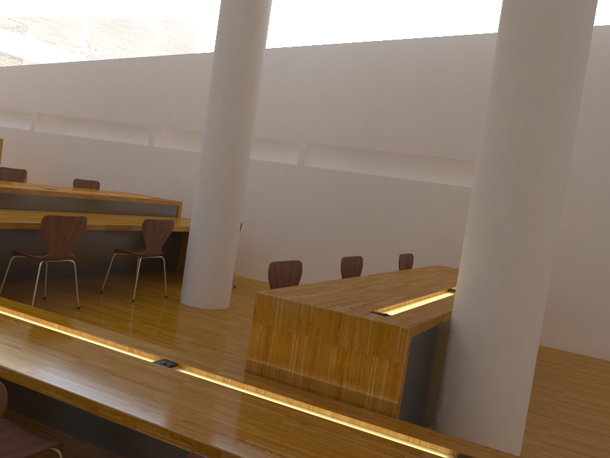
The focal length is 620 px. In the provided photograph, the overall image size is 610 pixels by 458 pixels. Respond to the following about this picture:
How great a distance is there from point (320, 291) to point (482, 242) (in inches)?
33.4

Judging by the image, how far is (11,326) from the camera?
3.10 m

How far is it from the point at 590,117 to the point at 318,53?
294cm

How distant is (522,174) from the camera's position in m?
2.75

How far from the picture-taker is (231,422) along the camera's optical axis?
2260mm

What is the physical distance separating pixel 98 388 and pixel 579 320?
4.58 m

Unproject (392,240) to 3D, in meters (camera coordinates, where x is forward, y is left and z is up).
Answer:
(6.42, -0.91, -0.12)

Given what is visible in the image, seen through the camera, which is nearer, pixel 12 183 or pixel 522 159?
pixel 522 159

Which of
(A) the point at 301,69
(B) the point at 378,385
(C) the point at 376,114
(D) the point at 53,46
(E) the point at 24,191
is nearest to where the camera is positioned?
(B) the point at 378,385

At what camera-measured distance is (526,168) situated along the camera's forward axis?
9.01 ft

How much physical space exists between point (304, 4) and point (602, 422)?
5.38 m

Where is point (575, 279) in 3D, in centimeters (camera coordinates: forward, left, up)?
(559, -249, -46)

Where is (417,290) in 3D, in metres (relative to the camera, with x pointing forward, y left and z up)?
(3.71, -0.68, -0.37)

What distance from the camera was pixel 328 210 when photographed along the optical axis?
6.77 metres

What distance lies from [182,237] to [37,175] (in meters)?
3.17

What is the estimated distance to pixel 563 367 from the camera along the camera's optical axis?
4.95 metres

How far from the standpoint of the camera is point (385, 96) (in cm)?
648

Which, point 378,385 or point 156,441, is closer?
point 378,385

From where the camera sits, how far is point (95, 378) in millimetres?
2527

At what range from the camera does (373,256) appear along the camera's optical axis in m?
6.51

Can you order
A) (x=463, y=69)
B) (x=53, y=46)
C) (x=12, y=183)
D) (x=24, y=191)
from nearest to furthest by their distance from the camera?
(x=24, y=191) < (x=12, y=183) < (x=463, y=69) < (x=53, y=46)

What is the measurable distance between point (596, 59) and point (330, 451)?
4.86 metres

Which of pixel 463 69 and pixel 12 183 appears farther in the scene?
pixel 463 69
